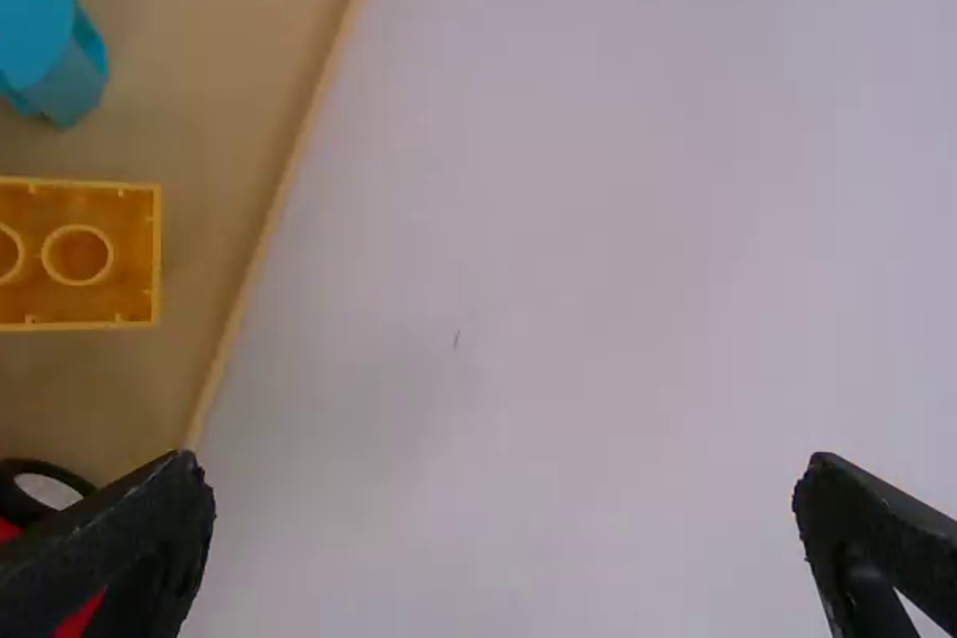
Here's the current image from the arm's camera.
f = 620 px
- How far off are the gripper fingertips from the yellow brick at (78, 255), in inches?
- ~4.1 in.
